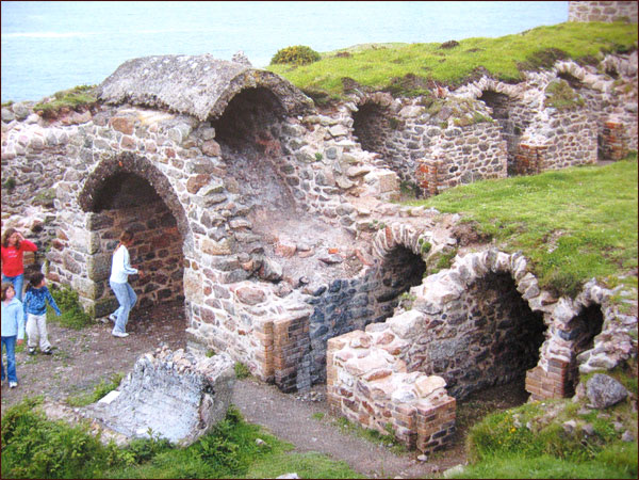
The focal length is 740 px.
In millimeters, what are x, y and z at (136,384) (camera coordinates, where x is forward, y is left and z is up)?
(8383, 2065, -1631)

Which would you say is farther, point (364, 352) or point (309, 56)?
point (309, 56)

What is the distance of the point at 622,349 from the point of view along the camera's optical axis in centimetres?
708

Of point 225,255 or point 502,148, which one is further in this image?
point 502,148

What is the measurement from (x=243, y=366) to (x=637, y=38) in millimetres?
6389

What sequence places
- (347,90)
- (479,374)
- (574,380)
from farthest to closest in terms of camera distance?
(347,90)
(479,374)
(574,380)

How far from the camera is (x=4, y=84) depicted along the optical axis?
48.8 feet

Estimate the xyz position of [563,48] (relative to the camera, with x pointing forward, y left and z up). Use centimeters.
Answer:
(1809, -596, 466)

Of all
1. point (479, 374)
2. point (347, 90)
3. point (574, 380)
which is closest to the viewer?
point (574, 380)

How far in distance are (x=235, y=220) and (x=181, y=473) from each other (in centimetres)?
403

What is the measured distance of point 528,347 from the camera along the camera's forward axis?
1025cm

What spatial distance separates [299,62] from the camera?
17172 millimetres

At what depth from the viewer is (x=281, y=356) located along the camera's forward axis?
9.82 meters

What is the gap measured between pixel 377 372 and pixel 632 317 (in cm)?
275

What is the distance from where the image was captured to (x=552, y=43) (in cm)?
1841

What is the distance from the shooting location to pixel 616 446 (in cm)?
639

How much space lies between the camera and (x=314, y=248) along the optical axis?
1102cm

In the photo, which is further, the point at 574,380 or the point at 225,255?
the point at 225,255

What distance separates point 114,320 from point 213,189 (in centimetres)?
326

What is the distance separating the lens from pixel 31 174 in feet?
47.7

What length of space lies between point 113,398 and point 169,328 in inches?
135

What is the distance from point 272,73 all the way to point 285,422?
507 centimetres

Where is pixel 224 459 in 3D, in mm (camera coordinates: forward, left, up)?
(7398, 951, -2184)
